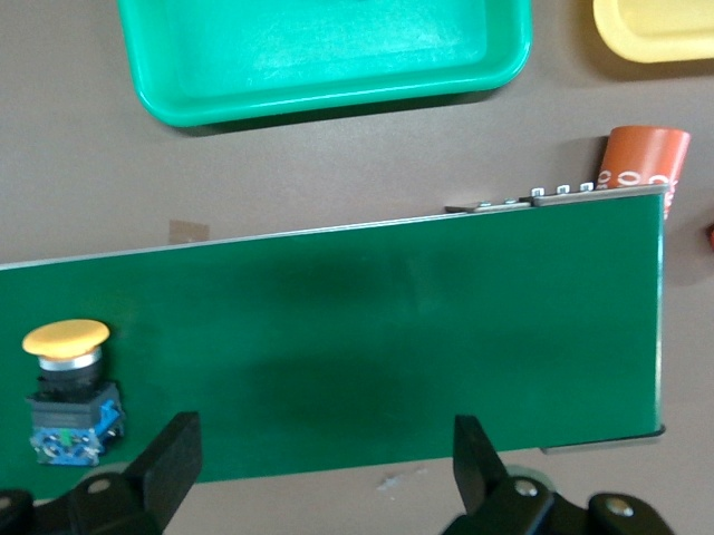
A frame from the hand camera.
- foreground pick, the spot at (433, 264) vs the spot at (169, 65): The spot at (433, 264)
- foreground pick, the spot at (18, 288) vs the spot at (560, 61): The spot at (18, 288)
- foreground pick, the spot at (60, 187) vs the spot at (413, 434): The spot at (413, 434)
